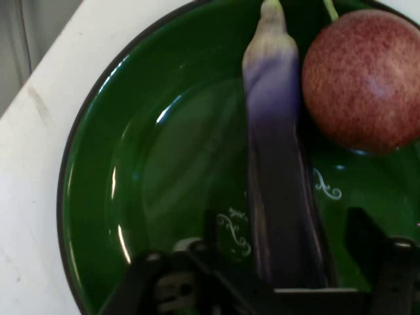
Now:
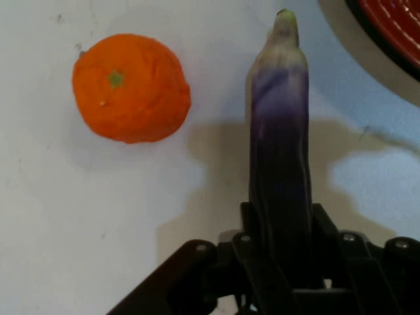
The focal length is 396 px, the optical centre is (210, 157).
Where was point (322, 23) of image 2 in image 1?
out of view
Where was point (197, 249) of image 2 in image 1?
on the gripper
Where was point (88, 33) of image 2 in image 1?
out of view
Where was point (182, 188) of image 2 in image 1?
out of view
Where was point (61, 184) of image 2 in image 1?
out of view
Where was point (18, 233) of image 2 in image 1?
out of view
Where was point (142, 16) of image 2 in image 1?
out of view
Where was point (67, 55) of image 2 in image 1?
out of view
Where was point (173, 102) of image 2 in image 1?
out of view
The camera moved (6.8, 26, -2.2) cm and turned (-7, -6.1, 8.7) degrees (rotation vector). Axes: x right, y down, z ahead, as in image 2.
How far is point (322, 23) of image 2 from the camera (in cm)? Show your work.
In image 1: out of view, so can't triangulate
Depth by eye ≈ 23.4 cm
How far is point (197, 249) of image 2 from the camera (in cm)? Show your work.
In image 1: it moves with the camera, so can't triangulate
Depth by eye ≈ 13.4 cm
